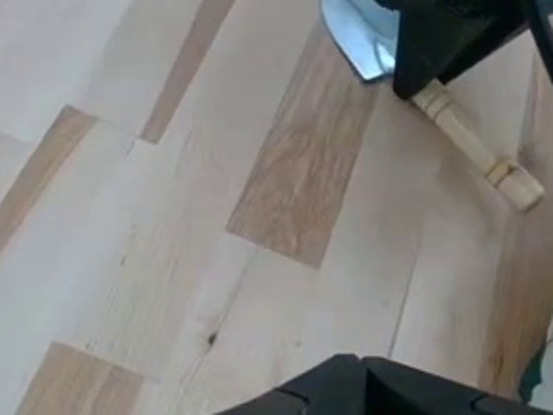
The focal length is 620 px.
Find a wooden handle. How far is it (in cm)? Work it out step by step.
Location: (506, 176)
Opposite edges: (423, 90), (535, 204)
Span in pixels = √((535 − 423)² + (204 − 90)²) = 160 px
True span ≈ 8.6 cm
Depth = focal length × true span ÷ span in pixels = 620 × 8.6 ÷ 160 = 33.3 cm
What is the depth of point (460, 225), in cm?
31.7
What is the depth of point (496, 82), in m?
0.37
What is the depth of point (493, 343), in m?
0.30
